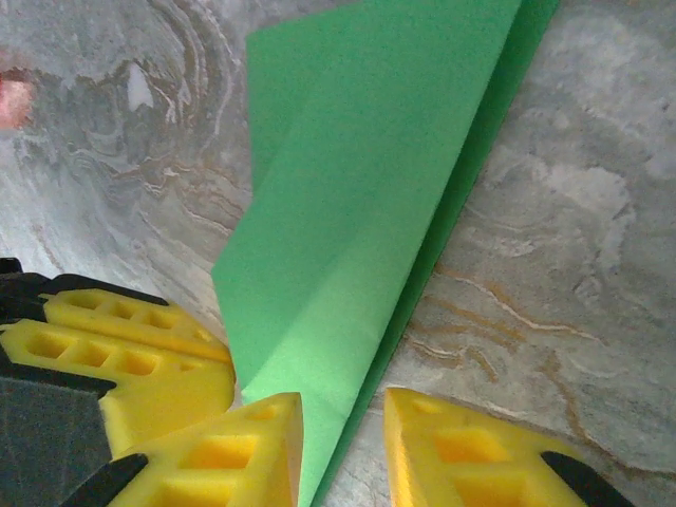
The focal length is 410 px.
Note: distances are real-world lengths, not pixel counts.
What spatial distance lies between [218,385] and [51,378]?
0.146 feet

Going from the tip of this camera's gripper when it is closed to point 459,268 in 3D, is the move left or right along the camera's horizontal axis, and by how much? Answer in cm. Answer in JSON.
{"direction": "right", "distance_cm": 2.5}

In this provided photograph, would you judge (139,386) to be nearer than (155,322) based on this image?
Yes

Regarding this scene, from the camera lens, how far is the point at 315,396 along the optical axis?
122 mm

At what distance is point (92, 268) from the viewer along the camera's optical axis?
249 mm

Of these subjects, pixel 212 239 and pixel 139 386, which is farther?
pixel 212 239

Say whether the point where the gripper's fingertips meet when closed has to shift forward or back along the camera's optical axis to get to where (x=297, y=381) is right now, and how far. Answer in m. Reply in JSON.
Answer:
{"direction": "forward", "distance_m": 0.032}

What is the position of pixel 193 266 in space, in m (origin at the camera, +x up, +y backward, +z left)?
(-0.005, -0.164, 0.058)

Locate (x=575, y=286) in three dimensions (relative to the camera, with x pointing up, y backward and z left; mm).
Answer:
(-6, -73, -42)

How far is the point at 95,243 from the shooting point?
23.5cm

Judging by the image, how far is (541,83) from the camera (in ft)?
0.231

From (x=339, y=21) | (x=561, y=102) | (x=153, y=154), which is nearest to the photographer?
(x=561, y=102)

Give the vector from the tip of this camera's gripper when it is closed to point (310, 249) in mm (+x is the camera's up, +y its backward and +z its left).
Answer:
(37, -18, 9)

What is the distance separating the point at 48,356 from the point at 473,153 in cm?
12.4

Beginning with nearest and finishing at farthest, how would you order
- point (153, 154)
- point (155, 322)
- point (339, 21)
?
point (339, 21)
point (155, 322)
point (153, 154)

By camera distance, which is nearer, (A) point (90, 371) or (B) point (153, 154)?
(A) point (90, 371)

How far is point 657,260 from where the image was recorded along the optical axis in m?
0.065

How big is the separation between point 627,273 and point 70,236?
299mm

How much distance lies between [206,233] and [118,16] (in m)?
0.097

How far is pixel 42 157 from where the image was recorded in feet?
0.888

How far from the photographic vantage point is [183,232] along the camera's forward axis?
0.164 m

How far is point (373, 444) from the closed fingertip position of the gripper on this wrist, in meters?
0.031

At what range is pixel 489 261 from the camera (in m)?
0.083

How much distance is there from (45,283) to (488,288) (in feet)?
0.463

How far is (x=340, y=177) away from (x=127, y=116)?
12.6 cm

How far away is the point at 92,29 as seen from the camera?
0.182m

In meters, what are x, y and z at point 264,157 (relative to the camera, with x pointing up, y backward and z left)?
(0.028, -0.122, 0.022)
